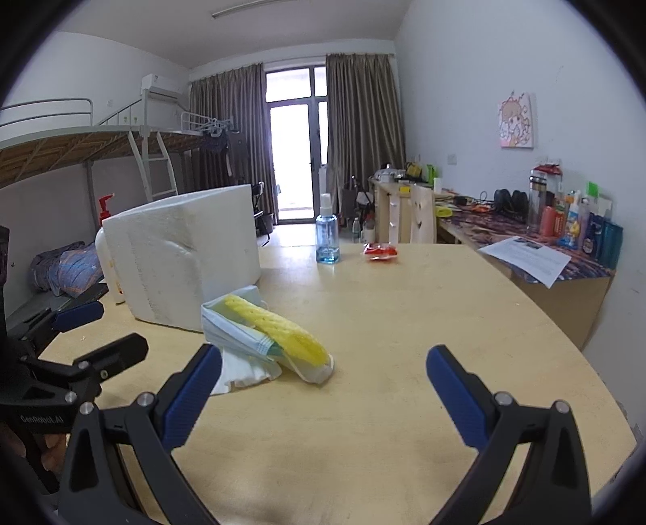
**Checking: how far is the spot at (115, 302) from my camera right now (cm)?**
approximately 34.2 centimeters

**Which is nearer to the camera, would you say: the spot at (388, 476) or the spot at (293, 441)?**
the spot at (388, 476)

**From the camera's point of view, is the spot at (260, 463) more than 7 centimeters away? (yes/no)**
yes

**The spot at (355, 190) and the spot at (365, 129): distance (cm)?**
approximately 99.8 centimeters

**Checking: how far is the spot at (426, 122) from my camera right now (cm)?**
approximately 213.2 centimeters

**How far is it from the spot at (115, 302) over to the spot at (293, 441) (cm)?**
approximately 42.1 centimeters

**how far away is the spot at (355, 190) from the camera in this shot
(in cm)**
approximately 312.7 centimeters

